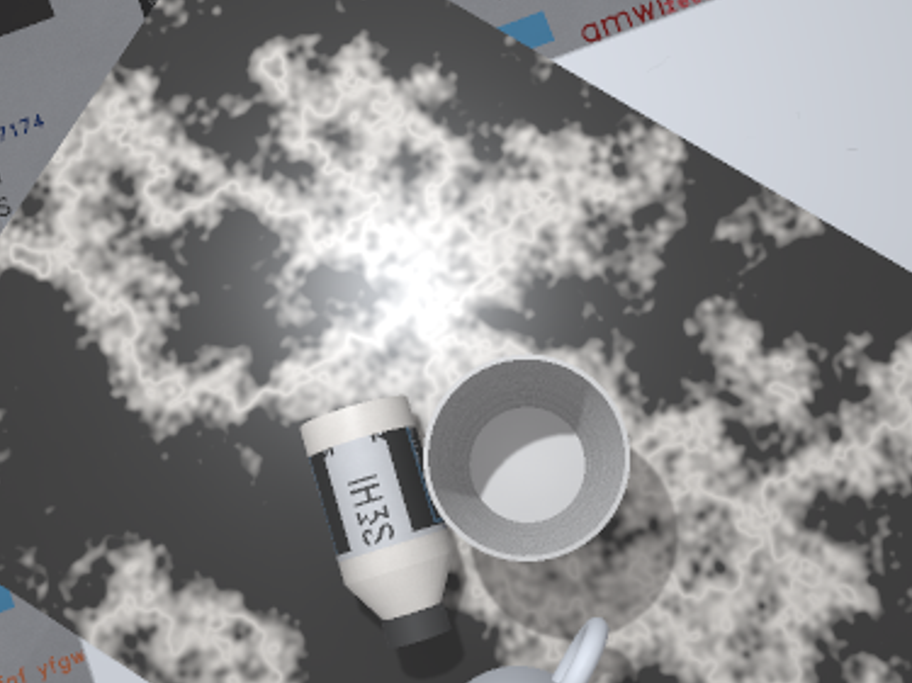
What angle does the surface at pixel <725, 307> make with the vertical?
90°
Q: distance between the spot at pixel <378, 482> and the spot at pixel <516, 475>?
7.9 centimeters
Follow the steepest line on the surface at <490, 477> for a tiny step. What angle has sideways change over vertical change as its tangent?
90°
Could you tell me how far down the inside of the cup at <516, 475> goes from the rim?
8.5 centimeters
